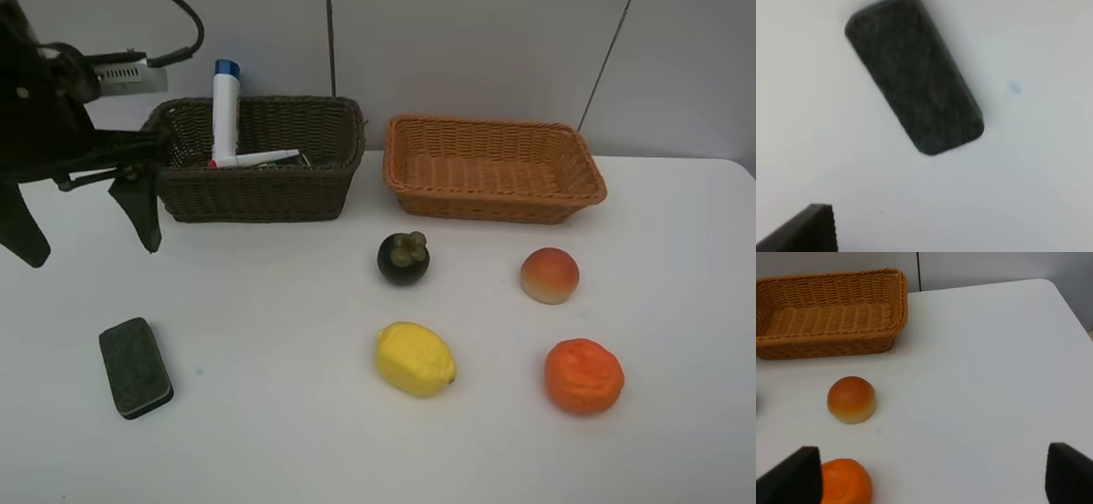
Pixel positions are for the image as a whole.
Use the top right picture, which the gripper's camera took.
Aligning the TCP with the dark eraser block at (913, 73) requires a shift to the left.
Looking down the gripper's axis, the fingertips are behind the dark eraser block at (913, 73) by 6 in.
